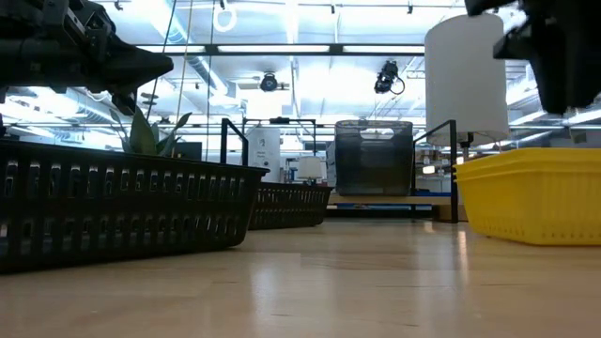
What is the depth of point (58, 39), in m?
0.303
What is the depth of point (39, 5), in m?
0.382
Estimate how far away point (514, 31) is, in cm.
29.3
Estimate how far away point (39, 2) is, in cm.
38.2
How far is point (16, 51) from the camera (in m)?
0.347
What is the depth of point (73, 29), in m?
0.326
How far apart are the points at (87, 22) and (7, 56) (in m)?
0.093
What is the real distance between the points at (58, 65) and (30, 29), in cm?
7.7
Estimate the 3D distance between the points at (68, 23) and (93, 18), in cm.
10.6
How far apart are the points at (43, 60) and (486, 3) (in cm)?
46.4
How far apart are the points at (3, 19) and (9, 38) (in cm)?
2.5
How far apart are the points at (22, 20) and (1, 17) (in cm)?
1.8
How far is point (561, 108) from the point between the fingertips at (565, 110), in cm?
1.6
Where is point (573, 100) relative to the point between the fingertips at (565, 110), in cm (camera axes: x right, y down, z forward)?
-1.0, -0.3, -1.7
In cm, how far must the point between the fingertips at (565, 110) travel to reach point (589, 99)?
2.0
